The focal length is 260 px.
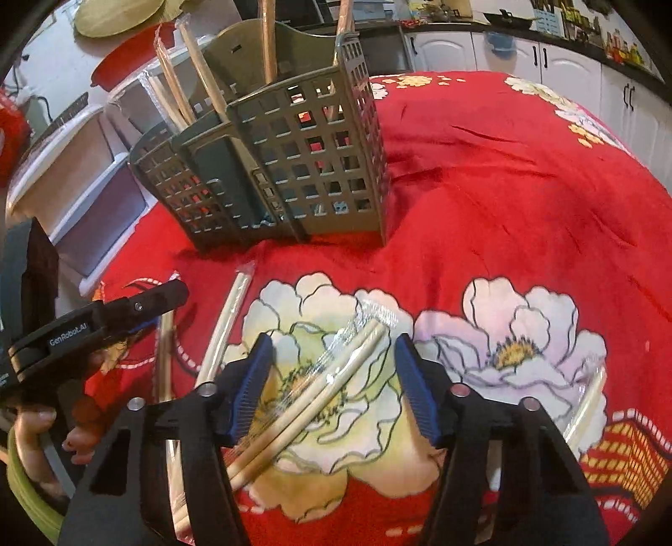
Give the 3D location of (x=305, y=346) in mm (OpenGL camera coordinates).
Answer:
(-14, -35, -127)

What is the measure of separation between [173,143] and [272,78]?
7.9 cm

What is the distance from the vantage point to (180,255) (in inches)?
8.82

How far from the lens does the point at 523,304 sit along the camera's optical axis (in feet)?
0.335

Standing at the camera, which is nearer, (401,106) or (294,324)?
(294,324)

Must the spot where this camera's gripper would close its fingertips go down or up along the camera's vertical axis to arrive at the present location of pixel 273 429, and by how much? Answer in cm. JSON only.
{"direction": "down", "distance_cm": 3.5}

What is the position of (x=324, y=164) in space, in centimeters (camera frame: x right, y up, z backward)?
(-0.5, 5.9, -12.8)

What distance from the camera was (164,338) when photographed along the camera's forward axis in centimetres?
16.3

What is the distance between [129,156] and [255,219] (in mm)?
121

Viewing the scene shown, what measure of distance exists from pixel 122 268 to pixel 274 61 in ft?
1.058

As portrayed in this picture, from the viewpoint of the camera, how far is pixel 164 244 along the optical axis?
0.253 m

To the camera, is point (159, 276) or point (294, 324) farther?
point (159, 276)

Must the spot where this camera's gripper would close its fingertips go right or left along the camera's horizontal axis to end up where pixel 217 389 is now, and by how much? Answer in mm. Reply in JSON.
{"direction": "left", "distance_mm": 38}

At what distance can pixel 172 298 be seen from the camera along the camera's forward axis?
14.8 cm

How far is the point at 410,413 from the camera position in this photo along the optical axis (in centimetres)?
9.4

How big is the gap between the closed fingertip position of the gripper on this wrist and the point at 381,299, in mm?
34

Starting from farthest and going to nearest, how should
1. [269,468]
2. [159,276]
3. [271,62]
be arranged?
[159,276], [271,62], [269,468]

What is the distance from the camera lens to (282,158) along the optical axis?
0.422 feet

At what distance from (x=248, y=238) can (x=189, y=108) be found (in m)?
0.133

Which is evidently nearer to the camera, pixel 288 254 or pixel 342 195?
pixel 342 195

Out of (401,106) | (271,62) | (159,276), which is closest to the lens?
(271,62)

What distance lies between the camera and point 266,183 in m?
0.145

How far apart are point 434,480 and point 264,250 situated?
0.169 meters

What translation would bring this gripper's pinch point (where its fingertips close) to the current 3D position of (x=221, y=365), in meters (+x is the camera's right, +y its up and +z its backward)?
(-0.065, -0.015, -0.003)

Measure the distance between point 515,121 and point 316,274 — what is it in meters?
0.278

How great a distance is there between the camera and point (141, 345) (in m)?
0.169

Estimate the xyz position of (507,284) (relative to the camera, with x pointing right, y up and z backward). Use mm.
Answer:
(89, -5, -111)
